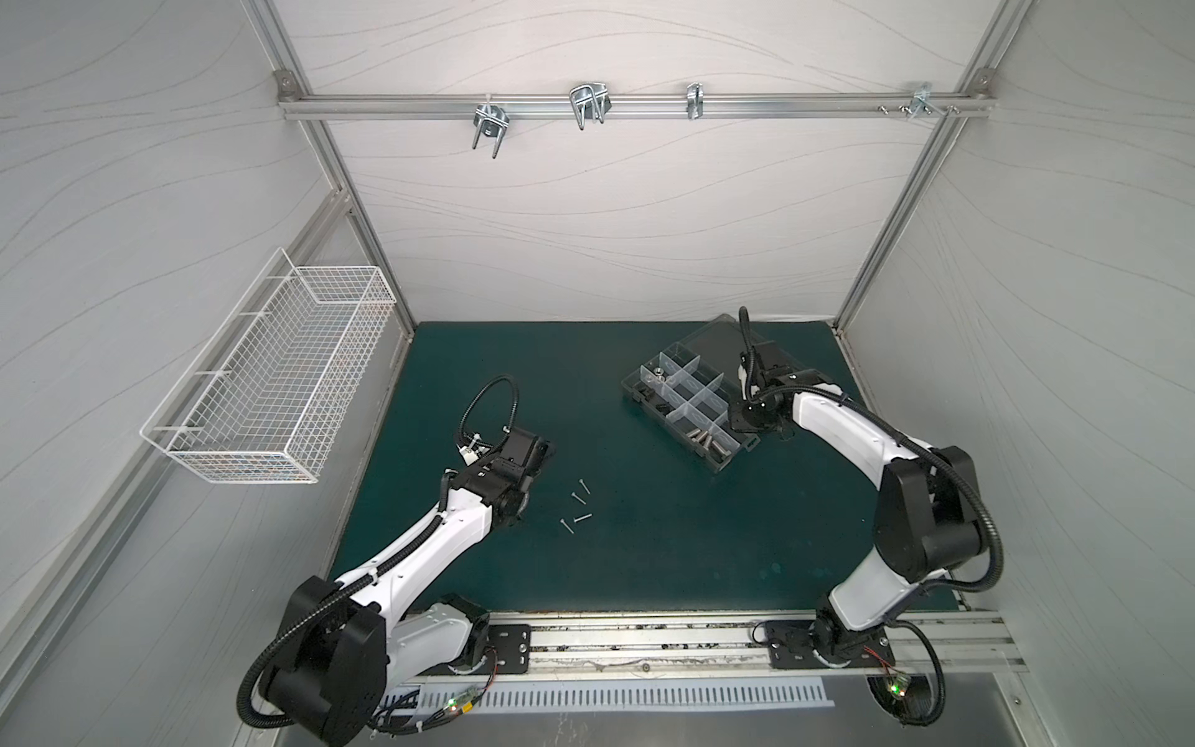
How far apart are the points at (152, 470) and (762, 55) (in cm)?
106.3
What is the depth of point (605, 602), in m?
0.801
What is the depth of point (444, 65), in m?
0.804
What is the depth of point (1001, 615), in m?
0.787
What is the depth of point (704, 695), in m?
0.713
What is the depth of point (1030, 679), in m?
0.731
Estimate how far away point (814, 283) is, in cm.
119.1
